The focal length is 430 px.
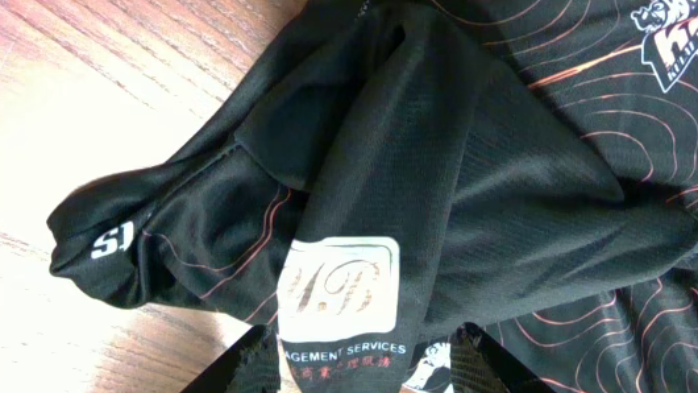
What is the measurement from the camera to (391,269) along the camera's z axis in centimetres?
14.2

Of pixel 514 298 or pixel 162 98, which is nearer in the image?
pixel 162 98

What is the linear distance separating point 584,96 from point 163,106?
0.172 meters

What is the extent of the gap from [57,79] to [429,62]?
0.416 ft

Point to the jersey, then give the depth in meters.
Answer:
[469, 182], 0.163 meters

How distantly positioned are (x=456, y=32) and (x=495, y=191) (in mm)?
63

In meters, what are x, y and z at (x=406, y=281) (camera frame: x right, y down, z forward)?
(0.019, 0.029, 0.144)

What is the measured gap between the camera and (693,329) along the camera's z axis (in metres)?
0.224

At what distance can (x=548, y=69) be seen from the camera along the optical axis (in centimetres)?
17.6

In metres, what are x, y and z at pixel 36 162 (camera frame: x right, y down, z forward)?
(-0.112, -0.012, 0.156)

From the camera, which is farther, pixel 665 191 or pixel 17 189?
pixel 665 191

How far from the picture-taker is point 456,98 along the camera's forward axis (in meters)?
0.142

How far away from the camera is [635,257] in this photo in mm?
188

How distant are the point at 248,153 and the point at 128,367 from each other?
115 millimetres

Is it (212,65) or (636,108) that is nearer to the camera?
(212,65)

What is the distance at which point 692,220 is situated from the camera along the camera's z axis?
0.632 feet

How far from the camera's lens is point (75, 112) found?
0.153 metres

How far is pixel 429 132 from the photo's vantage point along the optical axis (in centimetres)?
14.0
